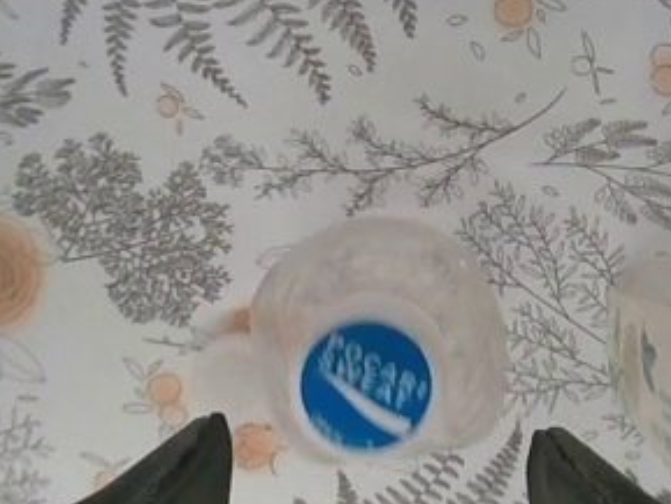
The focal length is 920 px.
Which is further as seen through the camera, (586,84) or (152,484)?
(586,84)

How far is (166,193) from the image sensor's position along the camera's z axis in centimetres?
33.5

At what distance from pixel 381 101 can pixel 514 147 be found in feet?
0.161

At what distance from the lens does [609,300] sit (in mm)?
308

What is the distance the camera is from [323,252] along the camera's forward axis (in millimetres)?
326

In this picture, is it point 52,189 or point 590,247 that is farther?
point 52,189

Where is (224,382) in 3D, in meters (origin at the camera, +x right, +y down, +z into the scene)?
(-0.040, 0.048, 0.333)

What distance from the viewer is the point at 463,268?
322 mm

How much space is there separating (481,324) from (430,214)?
0.140 ft

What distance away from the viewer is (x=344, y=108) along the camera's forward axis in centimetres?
32.6

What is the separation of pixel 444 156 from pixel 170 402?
13.4cm

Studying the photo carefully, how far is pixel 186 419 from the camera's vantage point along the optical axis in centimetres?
33.7

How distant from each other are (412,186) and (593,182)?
6.3 cm

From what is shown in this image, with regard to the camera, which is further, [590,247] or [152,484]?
[590,247]

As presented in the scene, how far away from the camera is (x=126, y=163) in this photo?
33.6 centimetres

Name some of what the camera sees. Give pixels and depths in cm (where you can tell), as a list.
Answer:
- upright bottle [453, 314]
- blue cap [365, 386]: 16.5 cm

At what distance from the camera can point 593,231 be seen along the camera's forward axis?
31.7 centimetres

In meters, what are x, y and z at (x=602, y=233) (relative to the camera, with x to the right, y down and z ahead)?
(0.094, -0.006, 0.317)
